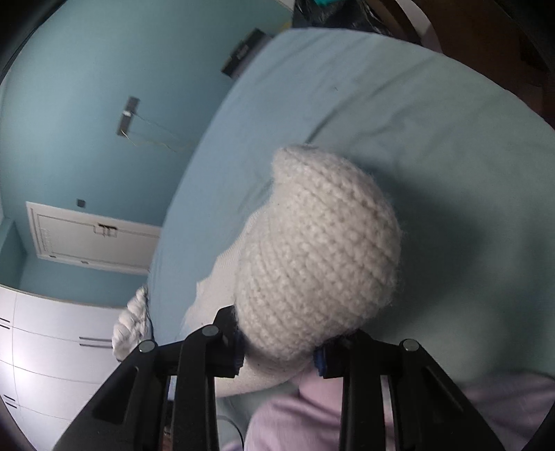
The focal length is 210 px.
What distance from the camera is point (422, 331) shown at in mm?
178

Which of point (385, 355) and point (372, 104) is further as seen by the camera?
point (372, 104)

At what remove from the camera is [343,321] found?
7.4 centimetres

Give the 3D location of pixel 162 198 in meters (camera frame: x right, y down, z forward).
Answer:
(-1.028, -0.322, 1.674)

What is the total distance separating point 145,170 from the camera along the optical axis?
1.41 meters

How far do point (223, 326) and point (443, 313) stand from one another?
0.22 meters

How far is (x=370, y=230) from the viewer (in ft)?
0.22

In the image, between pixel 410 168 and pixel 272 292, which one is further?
pixel 410 168

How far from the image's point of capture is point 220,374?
70mm

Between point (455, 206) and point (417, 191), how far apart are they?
0.05 metres

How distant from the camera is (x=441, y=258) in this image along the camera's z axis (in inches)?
7.15

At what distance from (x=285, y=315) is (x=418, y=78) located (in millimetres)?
363

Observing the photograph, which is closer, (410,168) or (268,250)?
(268,250)

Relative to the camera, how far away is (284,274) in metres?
0.08

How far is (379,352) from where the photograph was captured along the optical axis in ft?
0.22

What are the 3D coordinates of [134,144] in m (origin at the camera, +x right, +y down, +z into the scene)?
(-1.062, -0.671, 1.212)

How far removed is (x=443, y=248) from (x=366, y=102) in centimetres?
24.6

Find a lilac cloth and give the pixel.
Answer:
(312, 416)
